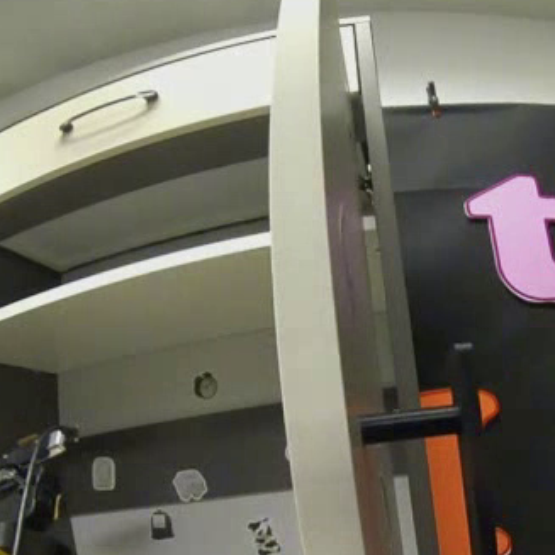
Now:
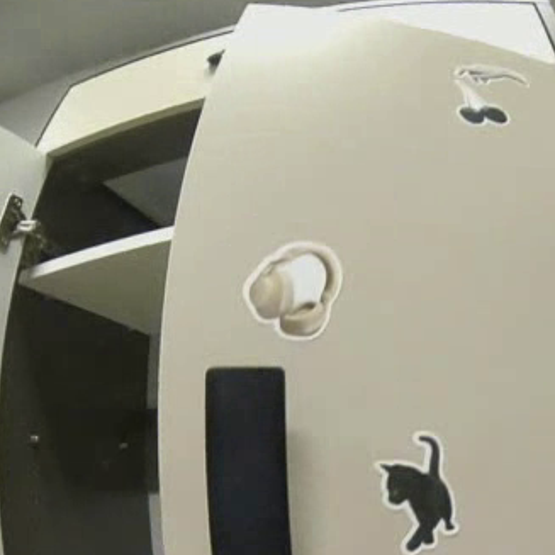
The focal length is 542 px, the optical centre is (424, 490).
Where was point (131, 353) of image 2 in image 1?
[39, 399]
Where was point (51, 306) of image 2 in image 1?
out of view
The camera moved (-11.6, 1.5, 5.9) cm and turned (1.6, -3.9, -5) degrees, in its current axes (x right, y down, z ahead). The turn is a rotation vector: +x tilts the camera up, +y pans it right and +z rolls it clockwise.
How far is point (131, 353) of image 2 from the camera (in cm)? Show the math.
In image 1: (39, 399)
Lens distortion: too large to triangulate
Depth by eye ~ 60.8 cm
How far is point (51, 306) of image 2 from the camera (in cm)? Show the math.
In image 1: out of view, so can't triangulate
Depth by eye ~ 43.5 cm
